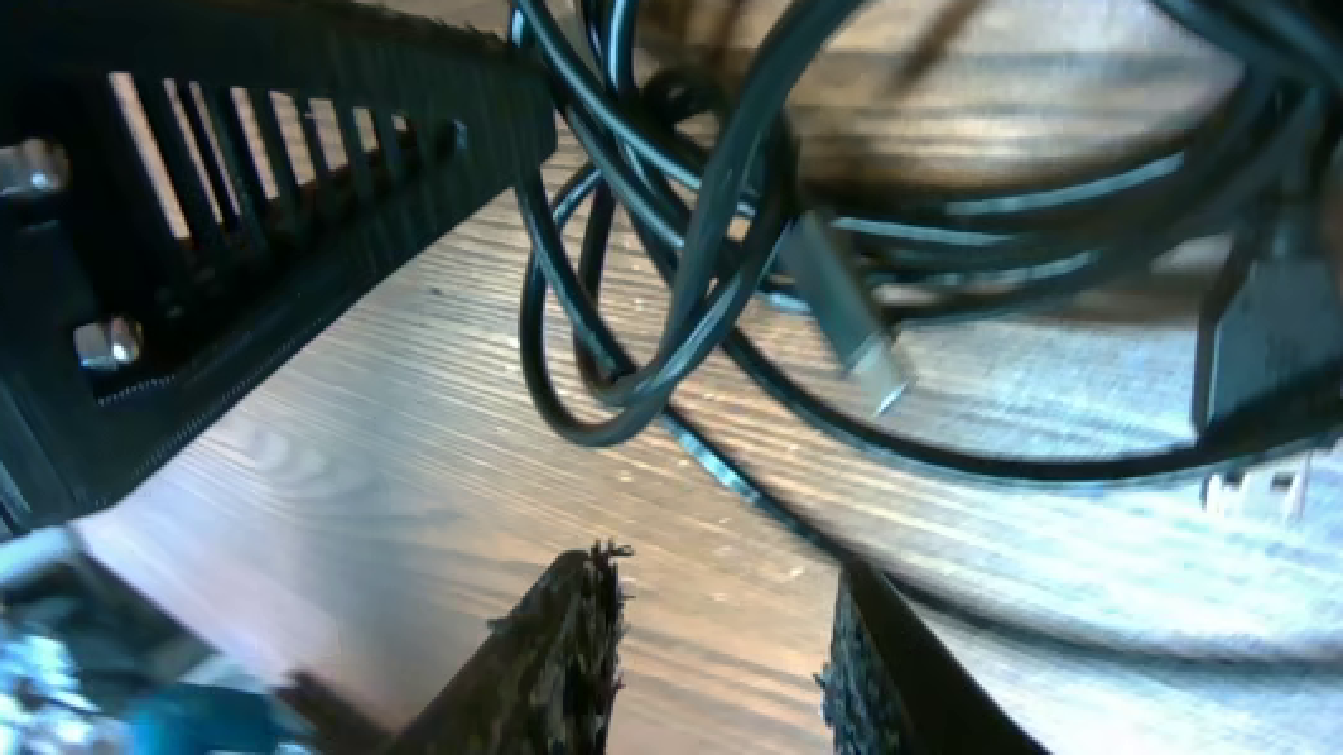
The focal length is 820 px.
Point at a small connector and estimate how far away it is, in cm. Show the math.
Pixel: (821, 266)
Edge pixels: (795, 220), (895, 399)
Span in pixels = √((895 - 795)² + (399 - 220)²) = 205 px
True span ≈ 3.7 cm
Depth = focal length × true span / span in pixels = 820 × 3.7 / 205 = 14.8 cm
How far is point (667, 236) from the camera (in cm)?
14.8
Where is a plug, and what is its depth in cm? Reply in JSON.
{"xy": [1276, 314], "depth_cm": 10.3}
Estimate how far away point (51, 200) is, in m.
0.09
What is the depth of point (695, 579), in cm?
22.9
